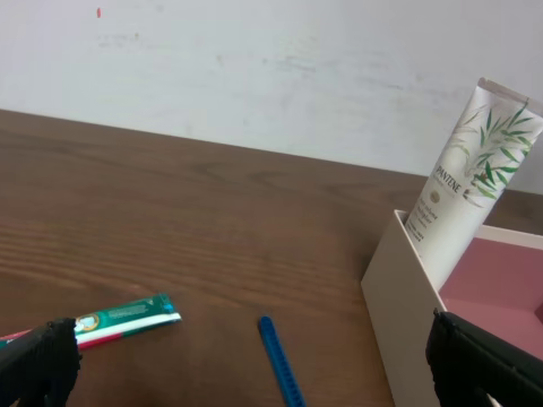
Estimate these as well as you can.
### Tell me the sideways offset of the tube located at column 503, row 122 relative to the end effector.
0.165 metres to the right

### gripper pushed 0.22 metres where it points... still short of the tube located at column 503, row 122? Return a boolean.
false

